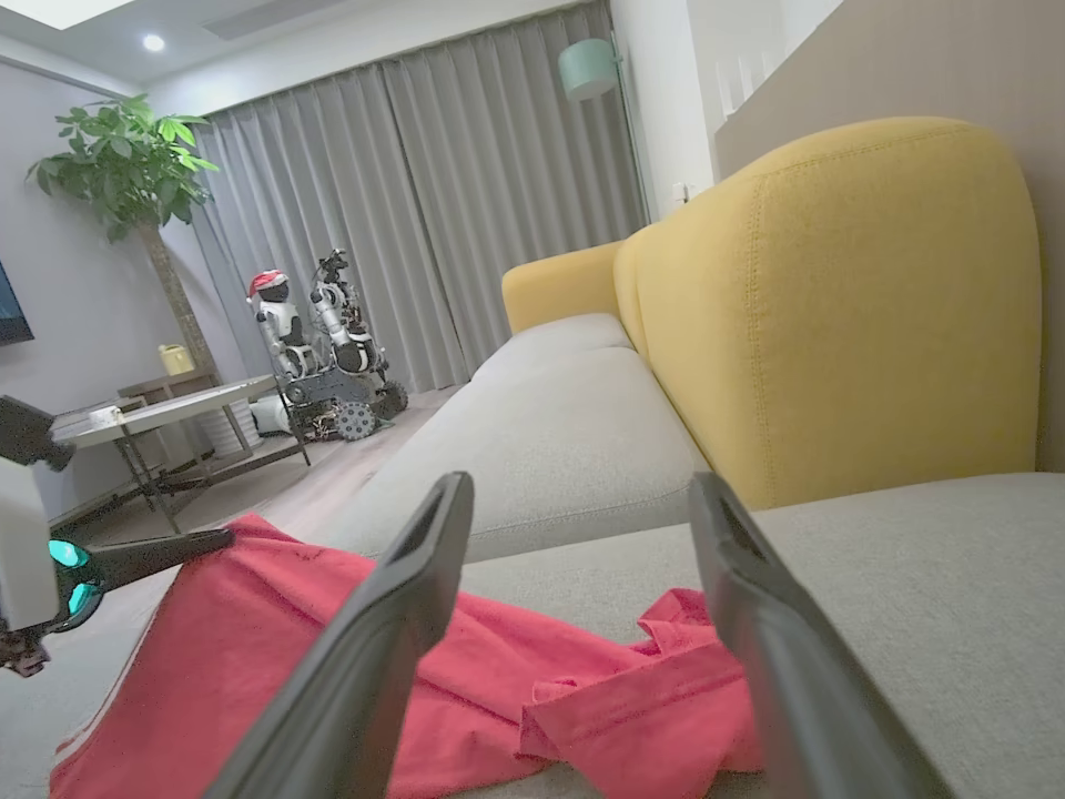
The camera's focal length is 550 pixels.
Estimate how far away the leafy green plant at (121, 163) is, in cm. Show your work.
Actual size ≈ 60.8 cm
Edges: (106, 103), (137, 227)
Size in the image = √((137 - 106)² + (227 - 103)²) = 128 px
Depth = focal length × actual size / size in the image = 550 × 60.8 / 128 = 261.2 cm
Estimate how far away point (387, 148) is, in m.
3.420
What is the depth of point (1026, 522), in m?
0.376
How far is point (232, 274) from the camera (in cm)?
367.1
